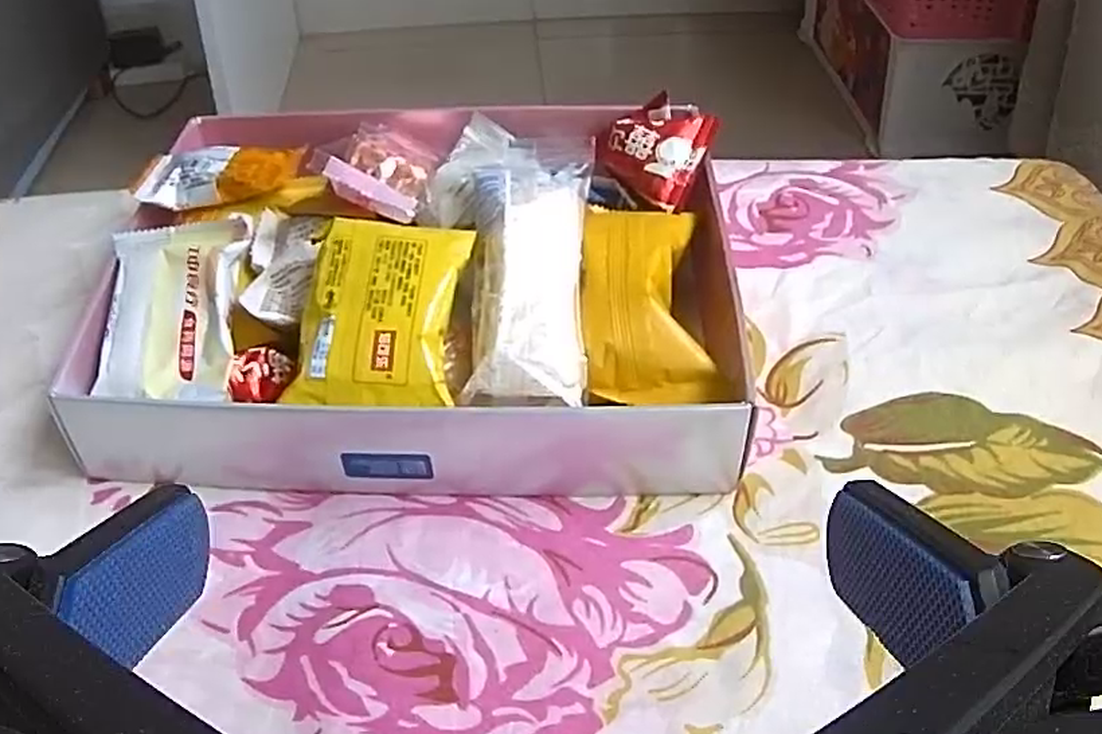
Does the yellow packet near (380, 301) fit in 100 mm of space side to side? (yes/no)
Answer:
Yes
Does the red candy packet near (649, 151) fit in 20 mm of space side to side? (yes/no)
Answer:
No
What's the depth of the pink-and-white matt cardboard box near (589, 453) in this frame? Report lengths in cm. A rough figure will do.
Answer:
It's about 33 cm away.
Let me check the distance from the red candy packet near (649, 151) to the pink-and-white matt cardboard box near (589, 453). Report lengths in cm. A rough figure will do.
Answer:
It's about 15 cm.
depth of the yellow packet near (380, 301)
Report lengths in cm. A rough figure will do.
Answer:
The depth is 35 cm.
